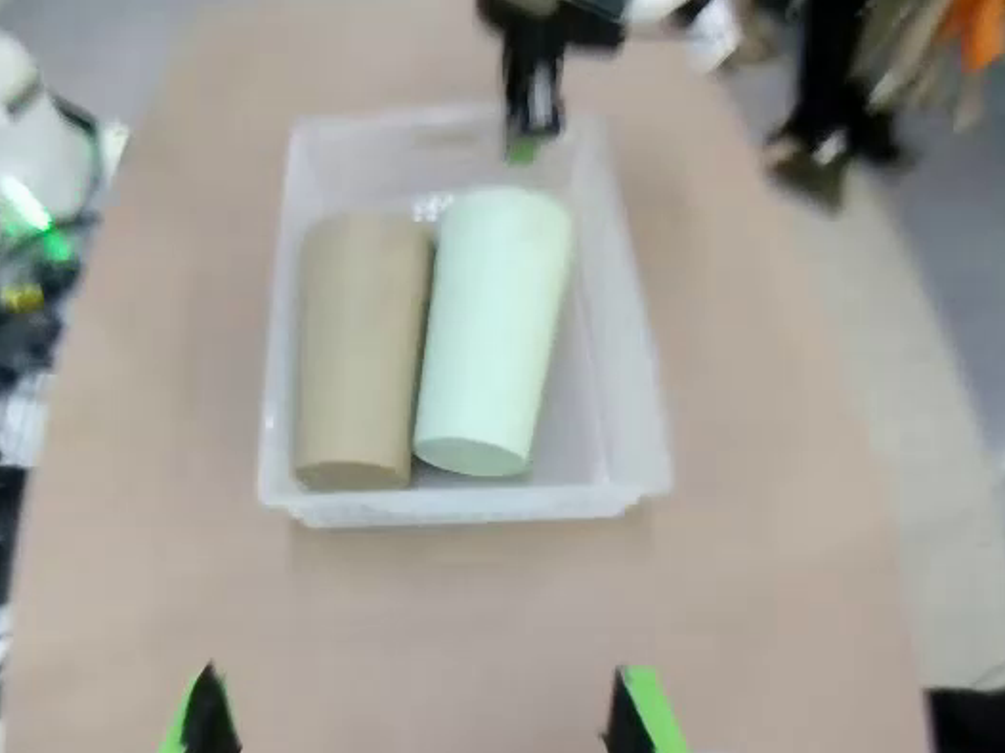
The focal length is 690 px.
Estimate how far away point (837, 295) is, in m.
1.501
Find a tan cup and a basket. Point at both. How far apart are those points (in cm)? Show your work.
Tan cup: pixel (358, 346), depth ≈ 36.5 cm
Basket: pixel (459, 505), depth ≈ 35.2 cm
Gap in the image plane ≈ 9.9 cm
Depth gap = 36.5 - 35.2 = 1.3 cm
Distance = √(gap in the image plane² + depth gap²) = √(9.9² + 1.3²) = 10.0 cm
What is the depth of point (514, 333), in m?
0.364
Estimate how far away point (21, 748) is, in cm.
36.4
